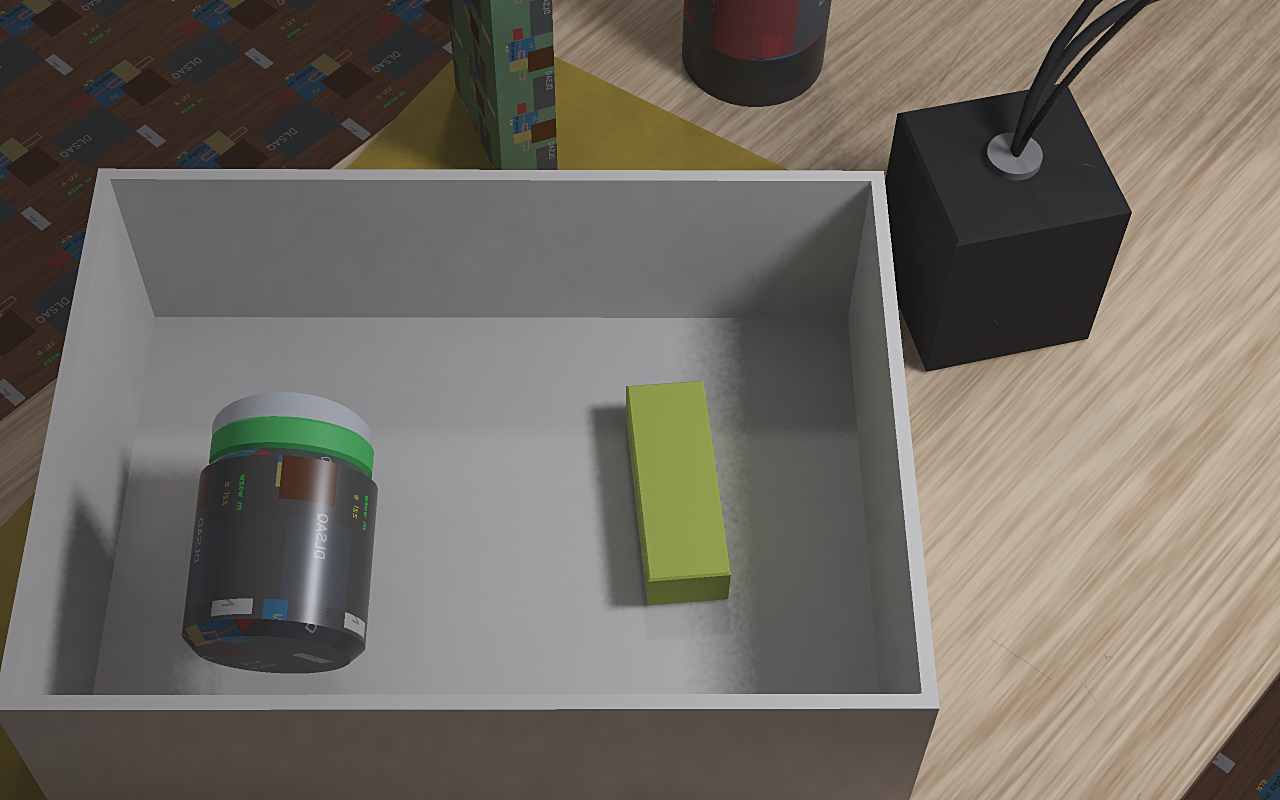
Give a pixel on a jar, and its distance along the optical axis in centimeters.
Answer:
(282,547), 83.3 centimeters

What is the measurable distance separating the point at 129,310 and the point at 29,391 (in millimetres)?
1180

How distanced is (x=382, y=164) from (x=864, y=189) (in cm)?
31.0

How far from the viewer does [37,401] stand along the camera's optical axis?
41.39 inches

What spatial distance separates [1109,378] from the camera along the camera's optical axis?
3.510ft

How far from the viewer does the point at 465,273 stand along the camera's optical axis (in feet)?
3.44

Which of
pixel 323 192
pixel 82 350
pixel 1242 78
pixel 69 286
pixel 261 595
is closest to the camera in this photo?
pixel 261 595

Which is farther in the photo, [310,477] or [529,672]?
[529,672]

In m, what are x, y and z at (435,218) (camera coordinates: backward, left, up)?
(-1.010, 0.106, 0.094)

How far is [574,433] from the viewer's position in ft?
3.41

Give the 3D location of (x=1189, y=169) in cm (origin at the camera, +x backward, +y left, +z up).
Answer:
(-115.6, -32.7, 13.7)

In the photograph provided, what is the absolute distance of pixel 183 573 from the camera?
3.242ft

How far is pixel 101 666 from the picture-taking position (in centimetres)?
95.8

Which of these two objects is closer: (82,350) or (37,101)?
(82,350)

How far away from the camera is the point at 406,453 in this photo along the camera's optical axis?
1031mm

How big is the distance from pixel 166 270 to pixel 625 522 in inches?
11.15

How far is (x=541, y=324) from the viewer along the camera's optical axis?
1080 millimetres

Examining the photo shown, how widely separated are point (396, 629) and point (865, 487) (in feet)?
0.83
